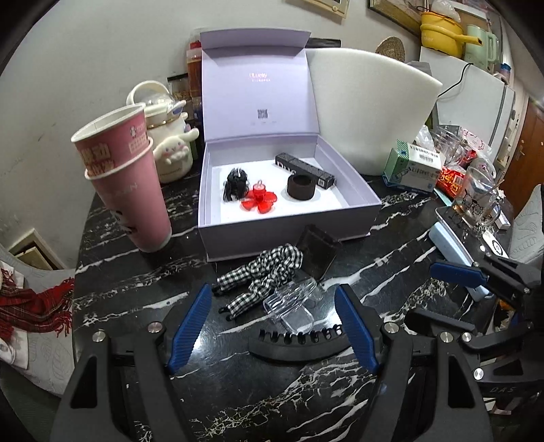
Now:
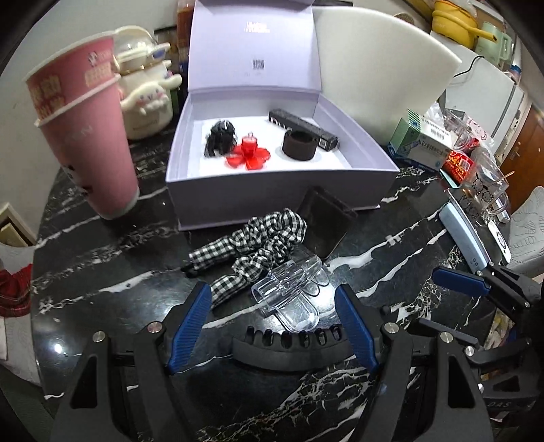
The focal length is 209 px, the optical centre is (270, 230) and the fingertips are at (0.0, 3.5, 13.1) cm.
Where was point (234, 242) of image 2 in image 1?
[249, 270]
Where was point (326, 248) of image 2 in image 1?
[320, 271]
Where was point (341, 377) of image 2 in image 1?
[333, 370]
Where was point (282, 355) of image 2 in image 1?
[284, 349]
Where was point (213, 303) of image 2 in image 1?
[235, 313]
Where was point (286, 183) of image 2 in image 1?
[290, 223]
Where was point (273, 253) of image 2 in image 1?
[278, 277]
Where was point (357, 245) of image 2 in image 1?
[348, 267]
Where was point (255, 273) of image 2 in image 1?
[265, 291]
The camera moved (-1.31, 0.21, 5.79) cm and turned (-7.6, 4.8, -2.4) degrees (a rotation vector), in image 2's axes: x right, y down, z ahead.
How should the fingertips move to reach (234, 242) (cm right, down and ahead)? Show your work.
Match in image 1: (249, 270)
Lens distortion: small
With the camera's turn undone = (249, 270) rotated by (7.6, -4.8, 2.4) degrees = (231, 241)
Disparity in x = 231 − 234 = -3 px, too small to triangulate
Depth by eye ≈ 15.4 cm
Right of the camera = (x − centre x) × depth ÷ focal length = (234 − 270) × 15.4 ÷ 209 = -2.7 cm
Down from the camera = (y − centre y) × depth ÷ focal length = (242 − 230) × 15.4 ÷ 209 = 0.9 cm
From the fingertips = (right, down, depth) − fingertips = (-2.7, 0.9, 15.4) − (0.0, 3.5, 13.1) = (-2.7, -2.6, 2.3) cm
Would the fingertips close on that exact spot? no
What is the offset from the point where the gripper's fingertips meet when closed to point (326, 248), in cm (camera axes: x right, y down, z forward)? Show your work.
Match in image 1: (320, 271)
Lens distortion: small
With the camera's turn undone = (320, 271) rotated by (7.6, -4.8, 2.4) degrees = (300, 244)
Disparity in x = 300 − 326 = -26 px
Pixels from centre = 300 − 270 = 30 px
Depth = (focal length × move right − pixels from centre × move ahead) ÷ disparity = (209 × (-1.31) − 30 × 5.79) ÷ (-26) = (-273.79 − 173.7) ÷ (-26) = -447.49 ÷ (-26) = 17.2 cm
Right of the camera = (x − centre x) × depth ÷ focal length = (326 − 270) × 17.2 ÷ 209 = 4.6 cm
Down from the camera = (y − centre y) × depth ÷ focal length = (248 − 230) × 17.2 ÷ 209 = 1.5 cm
From the fingertips = (right, down, depth) − fingertips = (4.6, 1.5, 17.2) − (0.0, 3.5, 13.1) = (4.6, -2.0, 4.1) cm
Would the fingertips close on that exact spot? no
